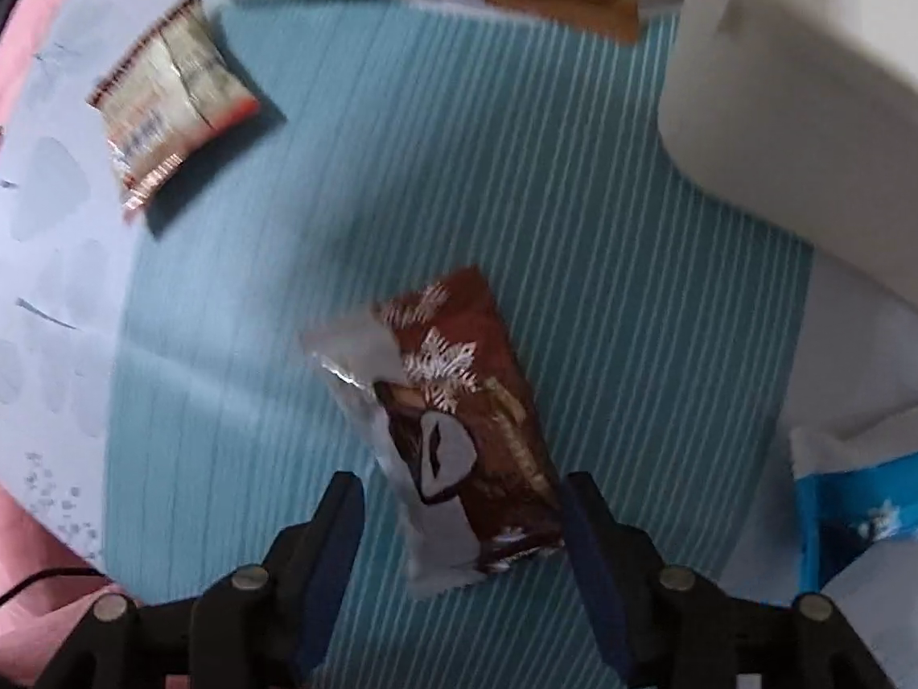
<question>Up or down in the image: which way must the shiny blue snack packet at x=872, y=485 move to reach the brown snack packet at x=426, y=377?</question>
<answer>up</answer>
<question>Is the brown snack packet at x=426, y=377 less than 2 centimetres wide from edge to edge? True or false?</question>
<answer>False</answer>
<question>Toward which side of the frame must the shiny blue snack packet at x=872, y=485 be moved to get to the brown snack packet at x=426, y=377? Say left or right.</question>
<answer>left</answer>
